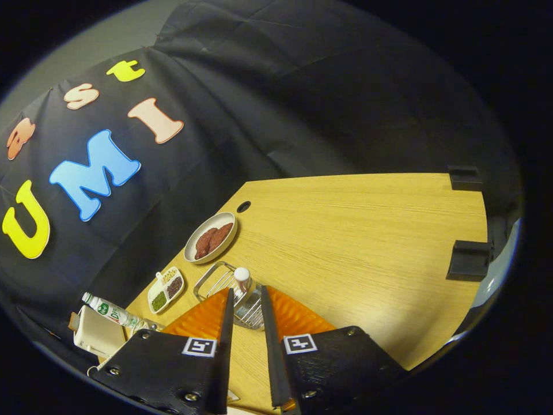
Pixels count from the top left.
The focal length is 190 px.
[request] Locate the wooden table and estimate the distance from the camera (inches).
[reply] (x=363, y=242), 10.0 inches
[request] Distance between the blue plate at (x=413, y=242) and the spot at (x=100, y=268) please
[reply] Blue plate not found.
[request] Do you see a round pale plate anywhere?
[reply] Yep.
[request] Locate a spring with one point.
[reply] Not in this picture.
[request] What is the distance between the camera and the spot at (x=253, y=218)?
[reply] 19.8 inches.
